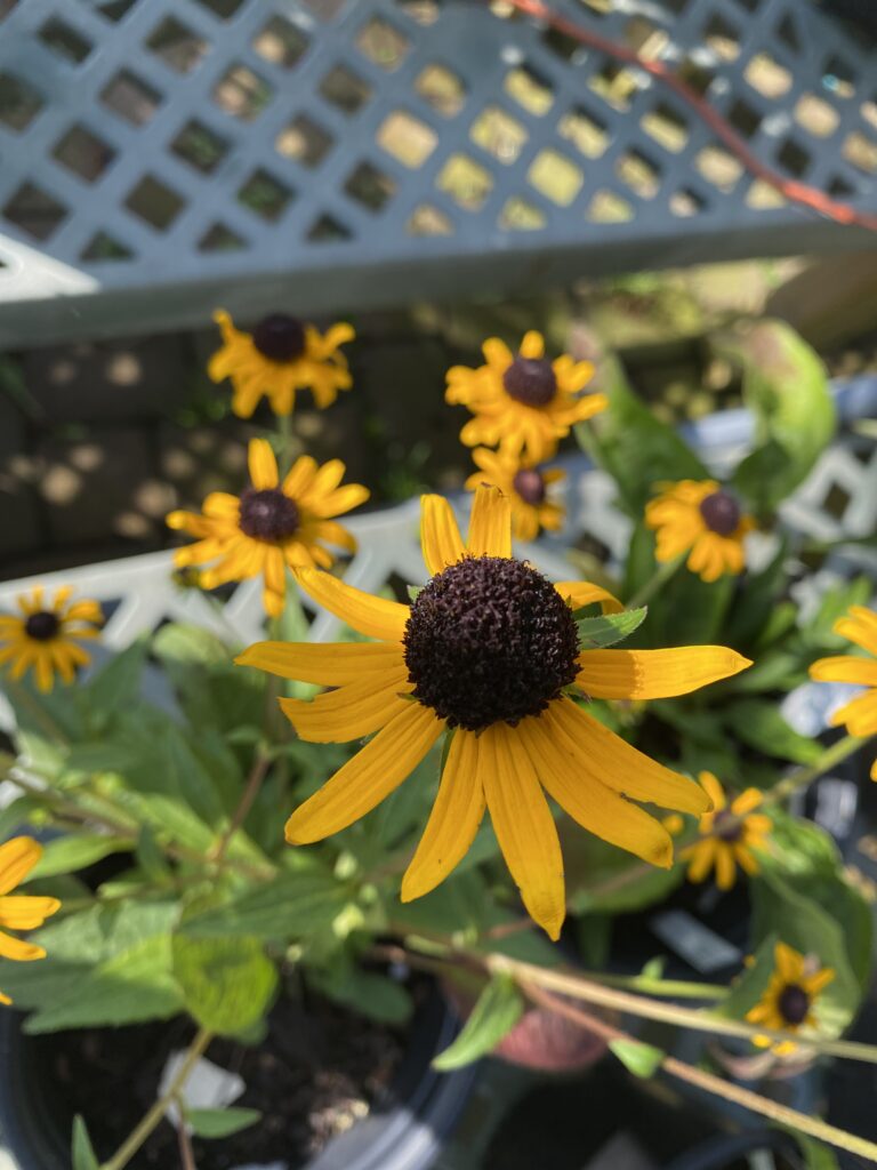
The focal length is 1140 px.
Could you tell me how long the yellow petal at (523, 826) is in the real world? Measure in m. 0.035 metres
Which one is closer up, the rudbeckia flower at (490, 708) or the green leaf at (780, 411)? the rudbeckia flower
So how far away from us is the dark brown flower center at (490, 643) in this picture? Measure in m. 0.180 metres
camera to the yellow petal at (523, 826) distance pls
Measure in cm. 17.9 centimetres
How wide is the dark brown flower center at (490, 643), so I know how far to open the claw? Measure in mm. 26 millimetres
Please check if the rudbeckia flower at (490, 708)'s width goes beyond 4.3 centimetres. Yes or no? yes
